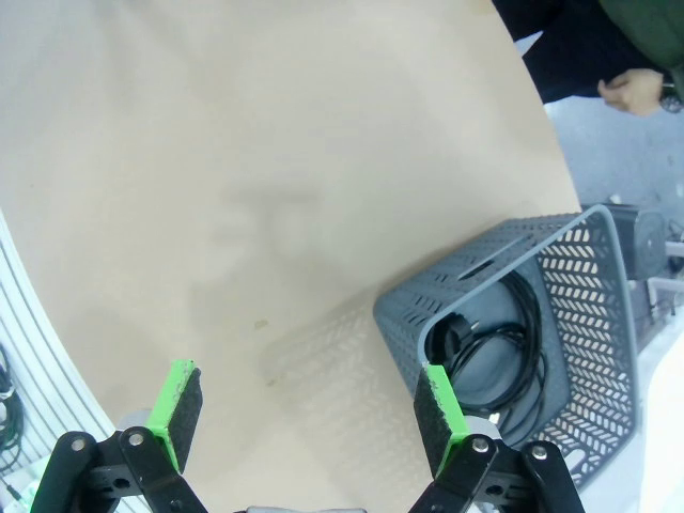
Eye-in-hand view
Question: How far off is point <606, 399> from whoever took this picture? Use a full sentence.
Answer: Point <606, 399> appears at a camera distance of 38.2 centimeters.

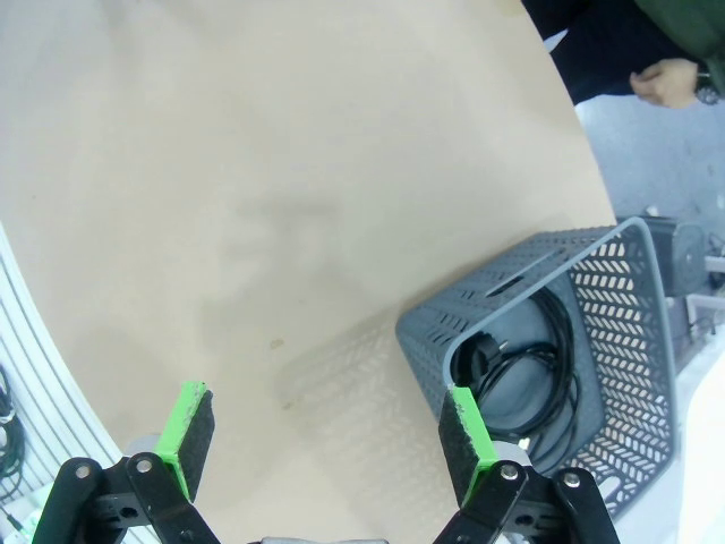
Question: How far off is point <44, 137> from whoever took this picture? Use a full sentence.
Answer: Point <44, 137> appears at a camera distance of 27.8 centimeters.

